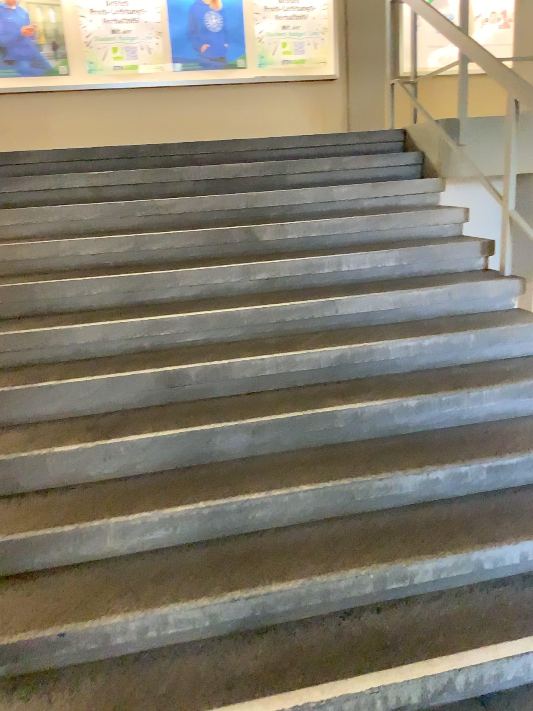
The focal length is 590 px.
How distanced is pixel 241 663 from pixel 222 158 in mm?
3014

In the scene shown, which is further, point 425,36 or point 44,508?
point 425,36

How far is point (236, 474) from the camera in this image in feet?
7.30

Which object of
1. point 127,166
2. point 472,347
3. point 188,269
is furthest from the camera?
point 127,166

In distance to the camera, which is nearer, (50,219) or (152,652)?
(152,652)

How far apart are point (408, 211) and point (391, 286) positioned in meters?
0.67

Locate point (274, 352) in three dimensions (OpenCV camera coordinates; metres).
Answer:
(0.04, 0.02, 2.65)

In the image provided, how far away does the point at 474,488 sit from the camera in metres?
2.25

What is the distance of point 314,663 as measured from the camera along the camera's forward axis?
175 cm

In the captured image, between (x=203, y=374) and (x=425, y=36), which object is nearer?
(x=203, y=374)

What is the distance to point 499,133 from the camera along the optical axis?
3.76m

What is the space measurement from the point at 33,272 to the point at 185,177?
1152mm

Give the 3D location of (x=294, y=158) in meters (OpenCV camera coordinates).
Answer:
(0.19, -1.23, 3.85)

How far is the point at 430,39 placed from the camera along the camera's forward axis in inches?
160

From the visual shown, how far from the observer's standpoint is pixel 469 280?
3105mm

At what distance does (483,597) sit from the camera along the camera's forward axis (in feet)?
6.48

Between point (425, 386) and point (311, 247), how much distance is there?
1.12 metres

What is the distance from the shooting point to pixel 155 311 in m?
2.82

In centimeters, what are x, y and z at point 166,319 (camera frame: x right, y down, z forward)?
(-46, -13, 277)

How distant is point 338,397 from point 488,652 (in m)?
1.06

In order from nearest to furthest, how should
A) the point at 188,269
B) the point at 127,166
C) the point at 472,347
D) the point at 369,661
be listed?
1. the point at 369,661
2. the point at 472,347
3. the point at 188,269
4. the point at 127,166

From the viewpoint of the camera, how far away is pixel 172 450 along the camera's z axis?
2.24 meters

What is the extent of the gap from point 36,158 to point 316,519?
2.87 meters
